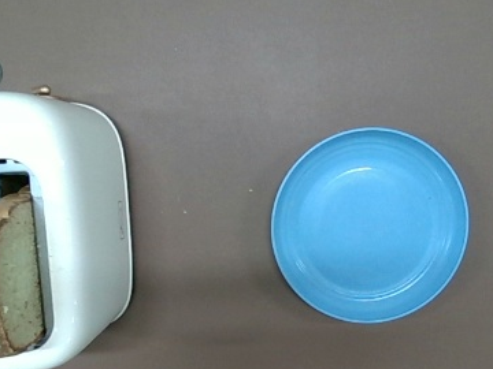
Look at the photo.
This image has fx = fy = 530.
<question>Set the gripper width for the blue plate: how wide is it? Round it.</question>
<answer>20 cm</answer>
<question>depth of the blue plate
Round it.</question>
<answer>55 cm</answer>
